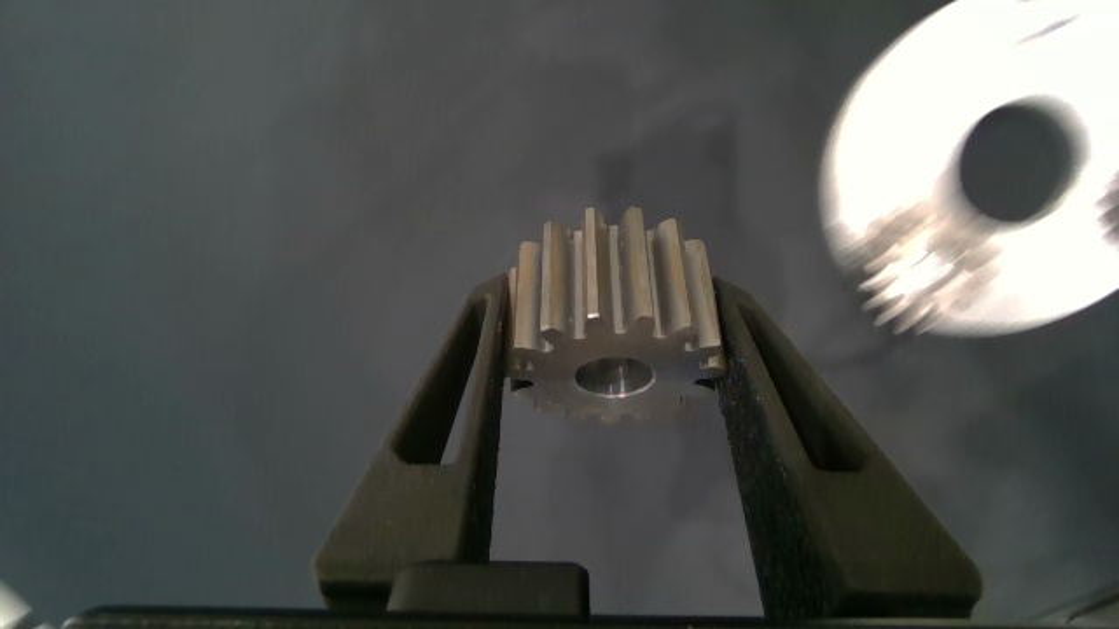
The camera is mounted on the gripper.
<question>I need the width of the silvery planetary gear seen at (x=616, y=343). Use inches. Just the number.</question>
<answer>1.5</answer>
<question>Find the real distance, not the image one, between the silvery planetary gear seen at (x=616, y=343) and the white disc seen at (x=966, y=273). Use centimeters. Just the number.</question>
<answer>21.1</answer>
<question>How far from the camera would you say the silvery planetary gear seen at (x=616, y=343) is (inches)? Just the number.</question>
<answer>4.2</answer>
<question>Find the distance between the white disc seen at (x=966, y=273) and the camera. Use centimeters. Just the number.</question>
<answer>23.9</answer>
